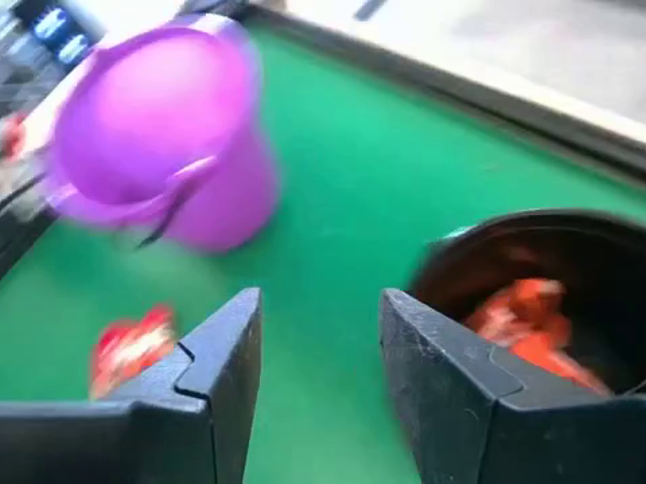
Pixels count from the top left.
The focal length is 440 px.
depth of the red packet at (x=135, y=343)
(Unit: millimetres) Digits only.
=> 366
Sideways adjustment for the red packet at (x=135, y=343)? (Unit: millimetres)
=> 140 left
